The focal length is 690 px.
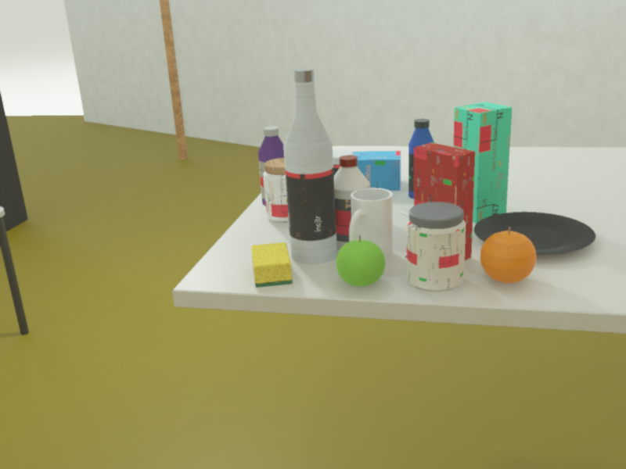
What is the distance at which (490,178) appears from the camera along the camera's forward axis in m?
1.220

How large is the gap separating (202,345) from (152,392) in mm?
286

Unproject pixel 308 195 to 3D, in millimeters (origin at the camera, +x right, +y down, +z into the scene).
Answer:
(-7, -61, 1064)

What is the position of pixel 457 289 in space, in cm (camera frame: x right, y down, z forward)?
(20.8, 7.9, 99.6)

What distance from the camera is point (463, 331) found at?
228.1cm

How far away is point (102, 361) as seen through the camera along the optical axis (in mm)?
2216

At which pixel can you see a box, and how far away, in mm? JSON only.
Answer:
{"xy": [491, 153], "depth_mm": 1203}

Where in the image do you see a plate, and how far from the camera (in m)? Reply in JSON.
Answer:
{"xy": [540, 230], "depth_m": 1.178}

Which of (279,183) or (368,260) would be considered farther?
(279,183)

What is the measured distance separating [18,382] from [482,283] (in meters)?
1.648

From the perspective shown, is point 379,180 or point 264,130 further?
point 379,180

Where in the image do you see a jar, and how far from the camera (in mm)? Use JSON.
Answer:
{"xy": [436, 246], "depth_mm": 960}

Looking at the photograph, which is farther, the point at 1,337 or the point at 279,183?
the point at 1,337

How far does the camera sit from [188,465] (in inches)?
68.09

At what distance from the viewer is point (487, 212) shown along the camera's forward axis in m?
1.241

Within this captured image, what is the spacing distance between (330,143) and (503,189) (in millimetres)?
370

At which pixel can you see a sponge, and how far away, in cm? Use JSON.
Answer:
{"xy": [271, 264], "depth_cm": 102.6}

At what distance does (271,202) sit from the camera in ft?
4.188

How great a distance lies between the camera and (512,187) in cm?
141.9

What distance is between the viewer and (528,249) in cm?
97.4

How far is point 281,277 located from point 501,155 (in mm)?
467
